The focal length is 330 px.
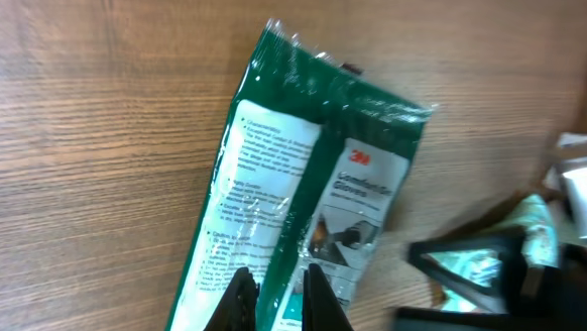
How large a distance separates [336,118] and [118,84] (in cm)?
13.1

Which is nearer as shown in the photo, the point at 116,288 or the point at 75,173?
the point at 75,173

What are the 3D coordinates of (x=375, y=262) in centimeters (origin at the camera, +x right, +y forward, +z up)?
(6.6, 26.6, -7.9)

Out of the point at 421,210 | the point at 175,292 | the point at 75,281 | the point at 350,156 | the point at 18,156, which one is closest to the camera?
the point at 18,156

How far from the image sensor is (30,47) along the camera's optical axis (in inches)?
5.97

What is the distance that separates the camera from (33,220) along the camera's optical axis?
167mm

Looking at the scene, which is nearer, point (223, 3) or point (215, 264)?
point (223, 3)

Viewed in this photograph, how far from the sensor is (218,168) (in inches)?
7.63

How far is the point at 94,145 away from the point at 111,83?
0.034 meters

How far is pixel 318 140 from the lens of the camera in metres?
0.219

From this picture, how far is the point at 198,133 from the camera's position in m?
0.190

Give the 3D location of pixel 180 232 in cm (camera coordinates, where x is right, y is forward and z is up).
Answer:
(-7.0, 19.9, -4.1)

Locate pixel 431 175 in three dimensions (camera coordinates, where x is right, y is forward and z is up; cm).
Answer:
(11.2, 26.7, -0.8)

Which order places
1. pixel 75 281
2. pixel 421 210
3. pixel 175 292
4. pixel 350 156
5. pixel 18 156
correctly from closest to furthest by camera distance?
pixel 18 156, pixel 75 281, pixel 175 292, pixel 350 156, pixel 421 210

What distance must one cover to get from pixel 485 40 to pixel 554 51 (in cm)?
8.6

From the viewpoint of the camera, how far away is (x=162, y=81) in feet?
0.579

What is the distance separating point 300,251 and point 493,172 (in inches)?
7.68

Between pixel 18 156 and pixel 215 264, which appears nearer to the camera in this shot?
pixel 18 156

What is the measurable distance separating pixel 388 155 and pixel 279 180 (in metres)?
0.086

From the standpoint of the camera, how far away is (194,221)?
0.200m

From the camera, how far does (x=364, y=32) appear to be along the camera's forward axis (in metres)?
0.217

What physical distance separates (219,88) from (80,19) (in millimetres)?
74

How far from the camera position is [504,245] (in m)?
0.214
